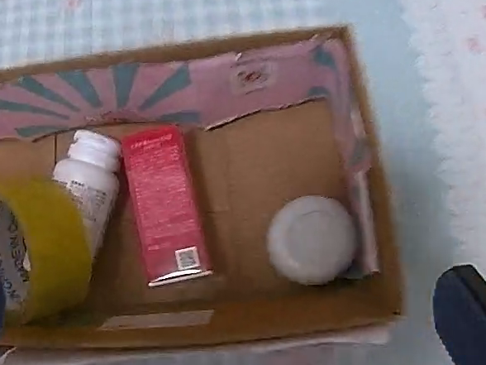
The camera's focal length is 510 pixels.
<question>If something struck the yellow tape roll @ (33,256) on its right as seen in the photo, would the yellow tape roll @ (33,256) move toward the edge or the middle of the frame?</question>
<answer>The edge</answer>
<question>Suppose a toy car drives from the cardboard box @ (131,305) straight to the photo's left side. Does it have to cross the middle of the photo?</question>
<answer>No</answer>
